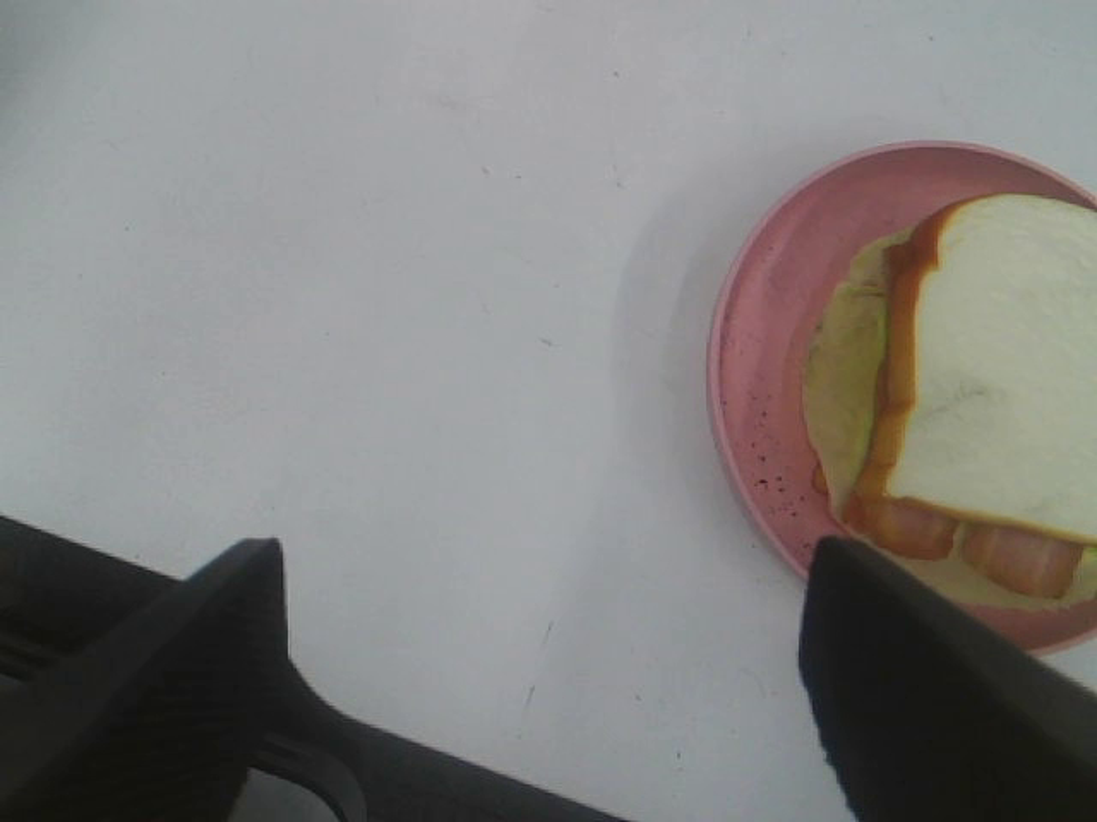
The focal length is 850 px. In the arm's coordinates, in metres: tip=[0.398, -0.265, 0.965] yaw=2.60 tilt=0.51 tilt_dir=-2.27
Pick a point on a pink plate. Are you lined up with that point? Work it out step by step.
Pink plate: pixel (881, 189)
Where the gripper would land: (485, 535)
Offset right in the image ~ 0.166 m
Offset up in the image ~ 0.147 m
Image right, in the arm's axes = (cos(yaw), sin(yaw)) = (cos(2.60), sin(2.60)) = (-0.857, 0.516)
Image up, in the arm's axes = (-sin(yaw), cos(yaw)) = (-0.516, -0.857)
Move = offset right * image right + offset up * image up = 0.166 * (-0.857, 0.516) + 0.147 * (-0.516, -0.857) = (-0.218, -0.040) m
Target = tip + move = (0.398, -0.265) + (-0.218, -0.040) = (0.180, -0.305) m
Length of the move = sqrt((-0.218)**2 + (-0.040)**2) = 0.222 m
Lined up (within 0.02 m)? 0.222 >= 0.02, so no
